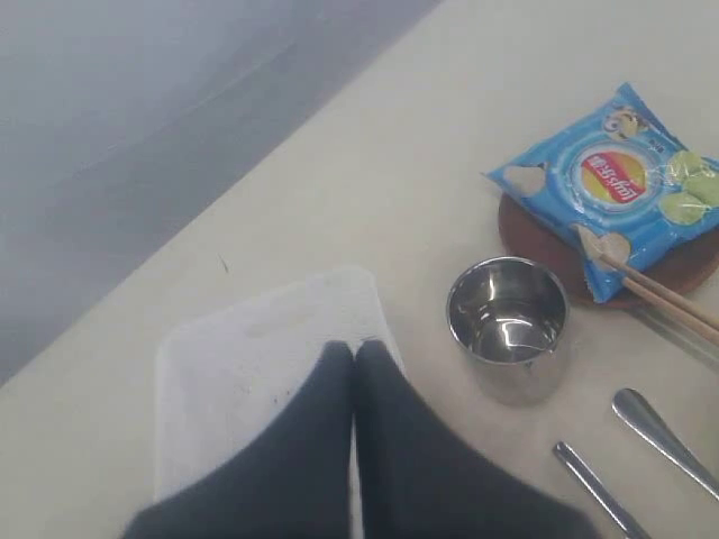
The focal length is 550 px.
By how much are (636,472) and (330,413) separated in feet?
0.979

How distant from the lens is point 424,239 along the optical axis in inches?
17.61

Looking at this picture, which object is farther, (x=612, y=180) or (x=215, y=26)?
(x=215, y=26)

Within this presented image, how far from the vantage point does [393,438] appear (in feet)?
0.252

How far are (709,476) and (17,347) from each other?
57.4cm

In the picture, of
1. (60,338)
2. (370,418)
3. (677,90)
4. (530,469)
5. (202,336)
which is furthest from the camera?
(60,338)

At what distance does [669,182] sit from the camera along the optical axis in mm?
355

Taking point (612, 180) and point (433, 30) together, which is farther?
point (433, 30)

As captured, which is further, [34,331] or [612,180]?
[34,331]

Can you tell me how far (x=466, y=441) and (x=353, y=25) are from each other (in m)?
0.464

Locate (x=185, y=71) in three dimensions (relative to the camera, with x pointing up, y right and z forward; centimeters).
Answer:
(16.6, -16.4, 53.3)

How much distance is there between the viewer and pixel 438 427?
0.268ft

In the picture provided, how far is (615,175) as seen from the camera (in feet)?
1.211

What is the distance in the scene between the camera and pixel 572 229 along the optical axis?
1.190 ft

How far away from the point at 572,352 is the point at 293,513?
0.341 meters

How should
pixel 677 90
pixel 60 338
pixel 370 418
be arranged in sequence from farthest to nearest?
pixel 60 338 → pixel 677 90 → pixel 370 418

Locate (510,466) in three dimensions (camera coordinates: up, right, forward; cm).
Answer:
(-13.4, 9.2, 33.7)

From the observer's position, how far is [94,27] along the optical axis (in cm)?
46.6

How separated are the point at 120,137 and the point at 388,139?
0.830 feet

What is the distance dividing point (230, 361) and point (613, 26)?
1.460 feet

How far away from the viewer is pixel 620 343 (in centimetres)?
35.5

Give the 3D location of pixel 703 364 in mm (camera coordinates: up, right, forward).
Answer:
(-71, 207, 333)

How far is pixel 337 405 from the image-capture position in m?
0.087
